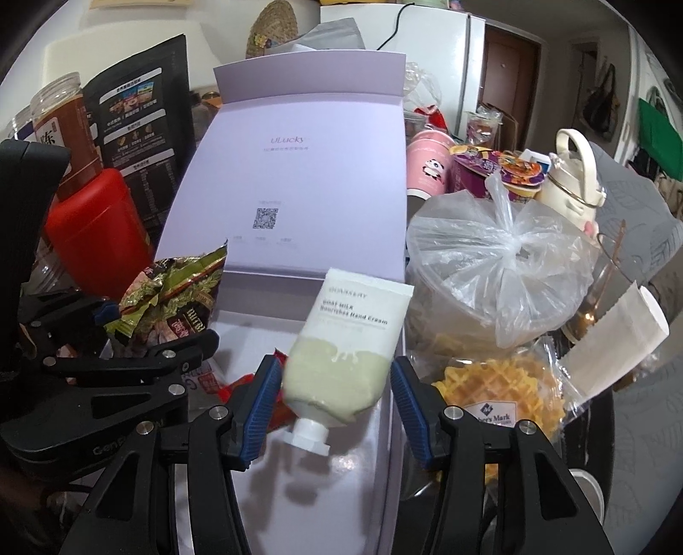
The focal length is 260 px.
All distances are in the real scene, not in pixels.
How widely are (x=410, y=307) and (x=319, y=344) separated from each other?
0.297 ft

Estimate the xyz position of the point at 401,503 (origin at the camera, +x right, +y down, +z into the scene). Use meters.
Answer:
(0.044, 0.143, 0.131)

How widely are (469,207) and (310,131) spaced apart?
16.2 cm

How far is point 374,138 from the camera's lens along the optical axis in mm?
211

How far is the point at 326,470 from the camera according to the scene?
14.7 centimetres

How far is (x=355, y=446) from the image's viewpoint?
0.158m

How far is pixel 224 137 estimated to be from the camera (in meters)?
0.230

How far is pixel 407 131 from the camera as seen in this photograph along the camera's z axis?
402 millimetres

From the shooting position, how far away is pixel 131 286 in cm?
11.2

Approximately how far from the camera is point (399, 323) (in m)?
0.133

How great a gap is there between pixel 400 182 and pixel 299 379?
17.2cm

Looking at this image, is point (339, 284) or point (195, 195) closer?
point (339, 284)

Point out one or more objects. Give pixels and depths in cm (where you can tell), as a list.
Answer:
- cream bottle [572,179]
- tied plastic bag [500,265]: 14.2 cm
- hand cream tube [350,337]: 11.9 cm
- packet [504,384]: 13.3 cm
- pink cup [427,167]: 30.0 cm
- box lid [299,171]: 20.8 cm

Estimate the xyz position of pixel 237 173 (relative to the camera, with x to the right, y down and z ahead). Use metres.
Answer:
(-0.091, -0.109, 0.214)

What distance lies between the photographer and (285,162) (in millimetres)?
212

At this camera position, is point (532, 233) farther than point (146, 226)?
No

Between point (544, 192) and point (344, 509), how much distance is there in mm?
372

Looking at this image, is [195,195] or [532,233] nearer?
[532,233]
